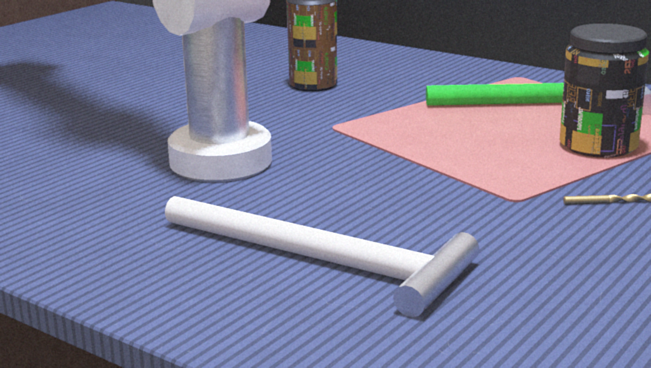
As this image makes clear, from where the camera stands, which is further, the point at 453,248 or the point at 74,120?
the point at 74,120

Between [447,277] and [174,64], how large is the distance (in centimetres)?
79.5

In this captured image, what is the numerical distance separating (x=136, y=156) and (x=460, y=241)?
17.18 inches

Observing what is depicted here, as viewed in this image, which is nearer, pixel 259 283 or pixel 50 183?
pixel 259 283

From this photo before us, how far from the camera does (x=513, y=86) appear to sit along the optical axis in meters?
1.247

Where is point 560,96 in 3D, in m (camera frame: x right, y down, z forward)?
(0.293, -0.110, 1.245)

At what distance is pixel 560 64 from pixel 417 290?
3.056 feet

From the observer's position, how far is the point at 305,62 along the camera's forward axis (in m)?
1.316

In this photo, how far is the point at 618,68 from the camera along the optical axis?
1.034 meters

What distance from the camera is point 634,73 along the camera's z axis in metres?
1.042

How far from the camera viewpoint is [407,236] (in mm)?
908

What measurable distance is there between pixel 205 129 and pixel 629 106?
447mm

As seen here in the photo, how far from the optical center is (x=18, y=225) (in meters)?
0.946

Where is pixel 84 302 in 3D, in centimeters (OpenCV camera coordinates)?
(-19.4, 9.6, 80.3)

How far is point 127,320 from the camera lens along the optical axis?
0.774 m

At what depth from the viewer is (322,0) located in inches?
50.87

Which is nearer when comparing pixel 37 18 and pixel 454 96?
pixel 454 96
